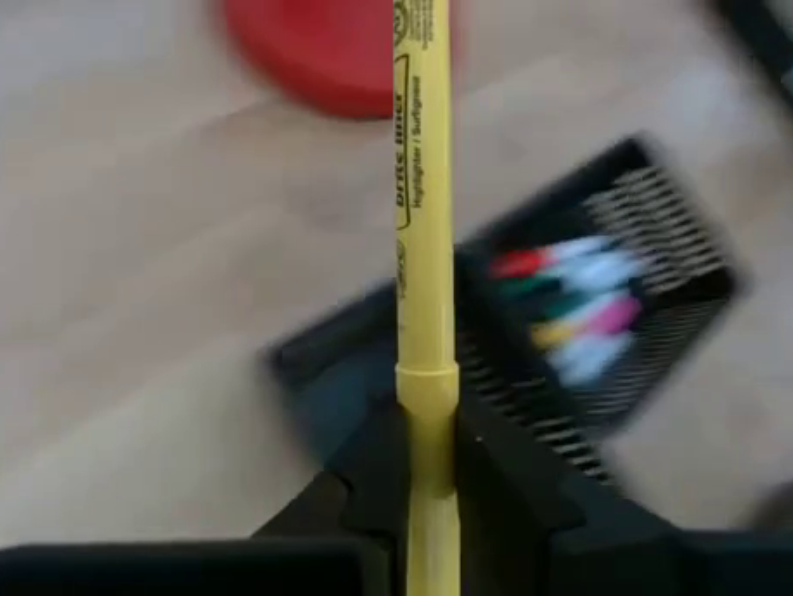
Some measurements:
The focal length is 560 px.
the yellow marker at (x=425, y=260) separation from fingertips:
0.033 m
